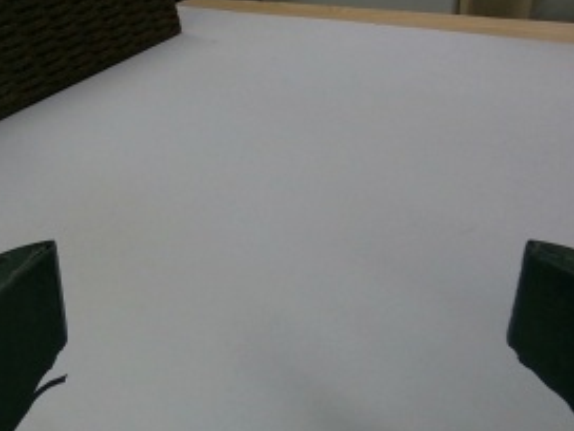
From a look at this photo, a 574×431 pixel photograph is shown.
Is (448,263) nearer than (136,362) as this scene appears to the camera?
No

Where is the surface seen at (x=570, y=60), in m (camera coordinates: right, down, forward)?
(0.194, -0.107, 0.335)

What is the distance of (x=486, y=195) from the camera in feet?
0.778

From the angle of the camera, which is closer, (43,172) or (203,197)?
(203,197)

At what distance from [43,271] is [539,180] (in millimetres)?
235

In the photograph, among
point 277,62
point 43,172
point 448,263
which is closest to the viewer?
point 448,263

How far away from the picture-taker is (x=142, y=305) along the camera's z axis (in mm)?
206

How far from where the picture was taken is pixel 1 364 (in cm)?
6.7

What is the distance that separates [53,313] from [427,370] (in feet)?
0.431

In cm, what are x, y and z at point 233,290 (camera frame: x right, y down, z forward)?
(-2.5, 3.4, 20.8)

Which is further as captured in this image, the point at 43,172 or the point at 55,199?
the point at 43,172

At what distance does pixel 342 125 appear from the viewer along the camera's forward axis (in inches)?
12.10

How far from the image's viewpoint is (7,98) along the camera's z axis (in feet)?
1.307

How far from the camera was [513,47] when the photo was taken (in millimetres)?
364

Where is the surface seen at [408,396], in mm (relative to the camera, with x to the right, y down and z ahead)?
(41, 62, 161)

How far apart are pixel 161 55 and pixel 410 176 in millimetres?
327

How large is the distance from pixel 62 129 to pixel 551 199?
0.347m

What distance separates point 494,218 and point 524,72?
16.0cm

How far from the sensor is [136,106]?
1.245 feet

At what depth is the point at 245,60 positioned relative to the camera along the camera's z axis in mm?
424

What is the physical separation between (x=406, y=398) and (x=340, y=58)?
1.007ft

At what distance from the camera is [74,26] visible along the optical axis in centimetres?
42.4

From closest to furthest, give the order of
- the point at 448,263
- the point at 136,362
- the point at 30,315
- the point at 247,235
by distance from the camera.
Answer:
the point at 30,315 → the point at 136,362 → the point at 448,263 → the point at 247,235
